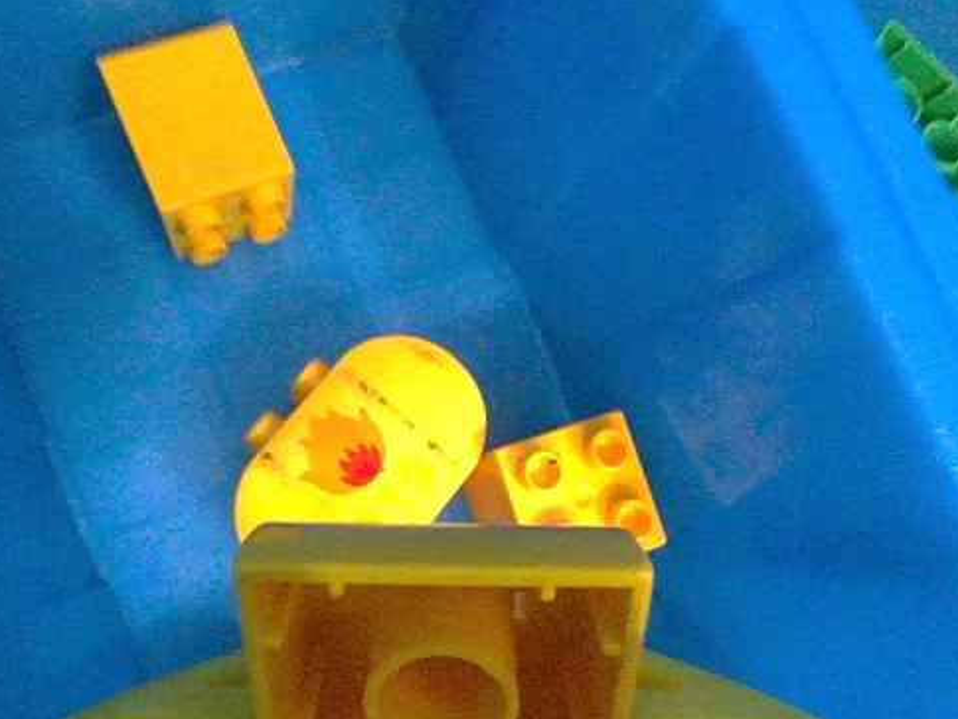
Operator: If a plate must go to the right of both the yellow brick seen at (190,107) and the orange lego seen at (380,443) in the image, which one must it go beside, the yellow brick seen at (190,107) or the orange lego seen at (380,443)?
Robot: the orange lego
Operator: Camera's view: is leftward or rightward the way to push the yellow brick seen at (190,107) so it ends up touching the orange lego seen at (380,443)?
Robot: rightward
